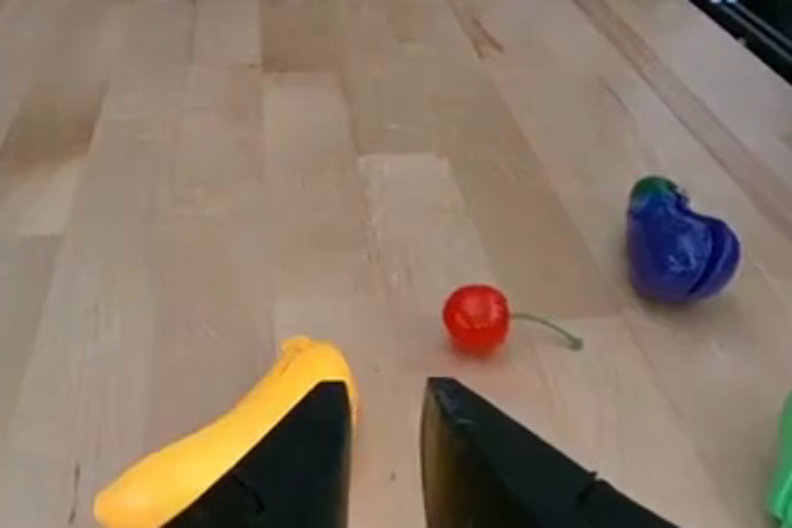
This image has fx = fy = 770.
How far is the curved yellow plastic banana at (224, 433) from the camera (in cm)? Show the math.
True size ≈ 8.8 cm
Endpoints: (96, 504), (348, 366)
Apparent size = √((348 - 96)² + (504 - 366)²) = 287 px
Depth = focal length · true size / apparent size = 770 · 8.8 / 287 = 23.6 cm
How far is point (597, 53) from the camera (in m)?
0.50
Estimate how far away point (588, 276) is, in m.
0.33
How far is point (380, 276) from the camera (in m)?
0.33
